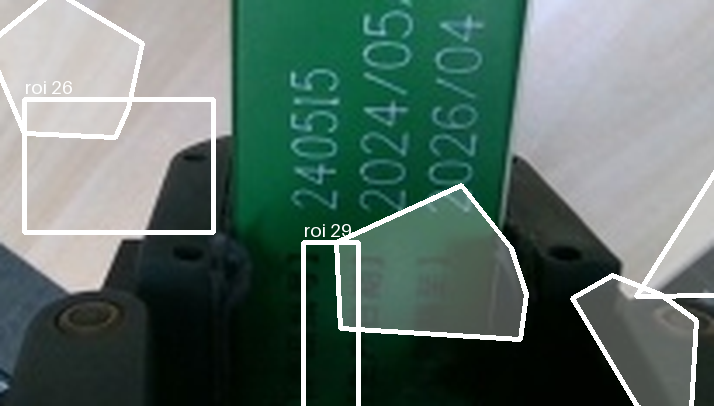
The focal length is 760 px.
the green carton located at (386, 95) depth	8 cm
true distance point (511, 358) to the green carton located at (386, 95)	3 cm
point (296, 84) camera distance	7 cm
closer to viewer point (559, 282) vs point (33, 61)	point (559, 282)
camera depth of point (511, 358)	8 cm
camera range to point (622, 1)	25 cm
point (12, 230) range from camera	28 cm
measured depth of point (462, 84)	8 cm
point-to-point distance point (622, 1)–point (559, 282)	20 cm
